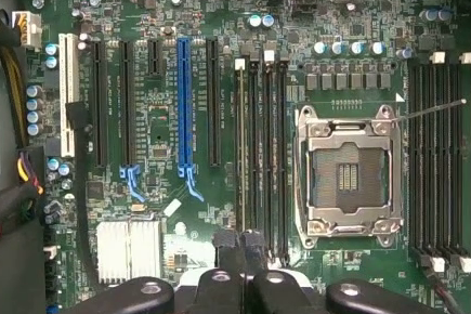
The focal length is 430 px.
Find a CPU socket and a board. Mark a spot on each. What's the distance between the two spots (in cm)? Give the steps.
CPU socket: at (348, 159), depth ~ 30.6 cm
Board: at (394, 1), depth ~ 30.7 cm
Offset across the image ~ 11.9 cm
Depth offset = 30.7 - 30.6 = 0.1 cm
Straight-line distance = sqrt(offset across the image**2 + depth offset**2) = sqrt(11.9**2 + 0.1**2) = 11.9 cm
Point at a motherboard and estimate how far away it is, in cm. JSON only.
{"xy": [249, 104], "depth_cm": 30.6}
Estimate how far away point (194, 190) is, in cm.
30.8
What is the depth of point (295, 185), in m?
0.309
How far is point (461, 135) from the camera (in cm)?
30.3
